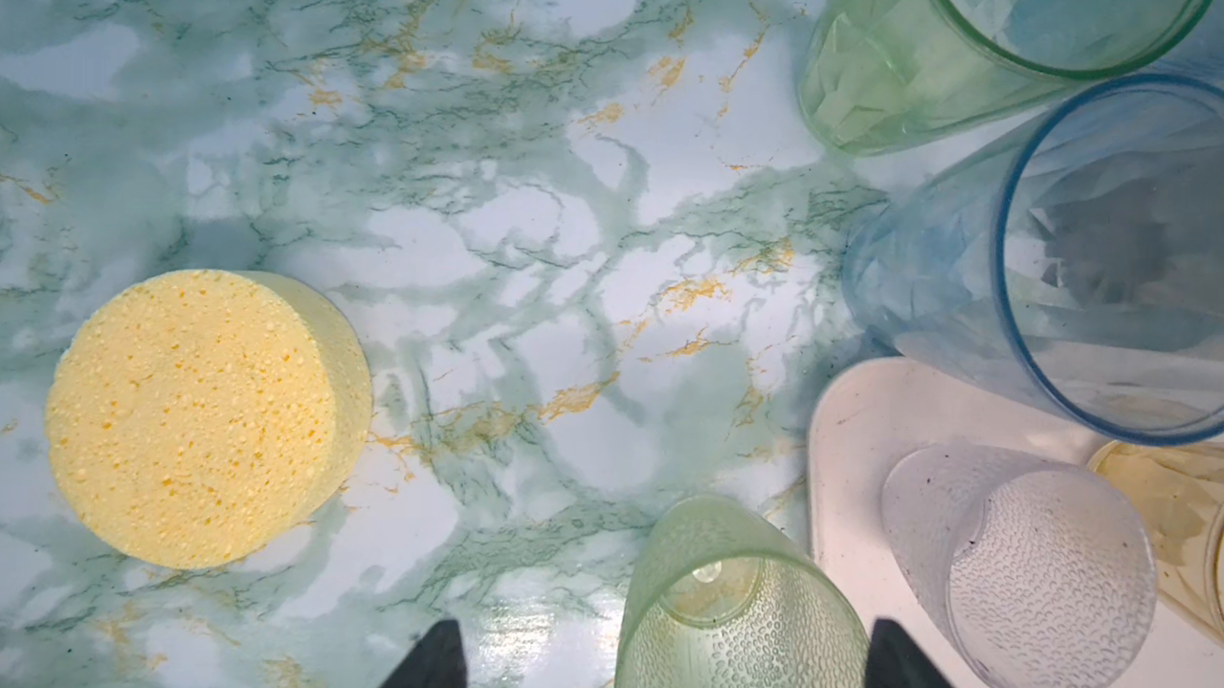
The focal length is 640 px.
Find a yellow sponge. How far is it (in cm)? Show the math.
Position in the image: (211, 400)
Edges: (130, 288), (282, 532)
Apparent span = sqrt((282 - 130)^2 + (532 - 288)^2) = 287 px
Real span ≈ 10.1 cm
Depth = focal length * real span / apparent span = 640 * 10.1 / 287 = 22.5 cm
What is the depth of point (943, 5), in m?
0.152
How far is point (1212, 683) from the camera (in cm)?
29.5
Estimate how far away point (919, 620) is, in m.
0.288
